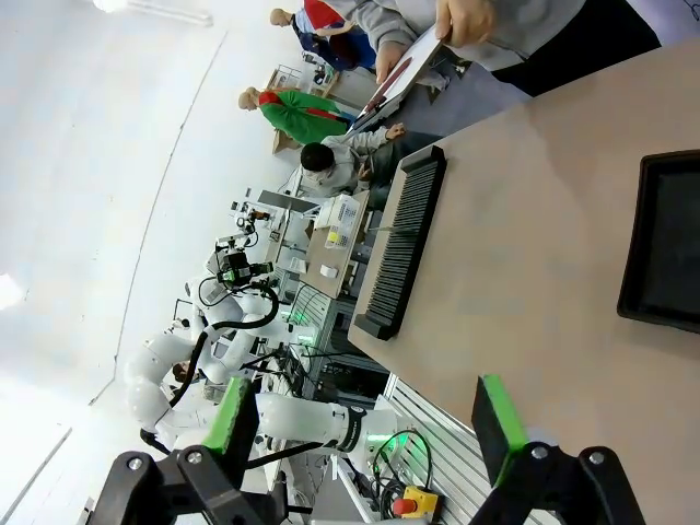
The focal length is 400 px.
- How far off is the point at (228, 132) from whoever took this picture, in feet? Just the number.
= 16.4
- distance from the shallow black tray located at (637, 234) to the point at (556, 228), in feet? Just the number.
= 0.6
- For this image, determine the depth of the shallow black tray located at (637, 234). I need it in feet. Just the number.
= 1.2
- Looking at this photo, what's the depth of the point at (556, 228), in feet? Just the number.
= 1.7
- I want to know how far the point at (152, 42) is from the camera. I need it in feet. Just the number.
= 14.5
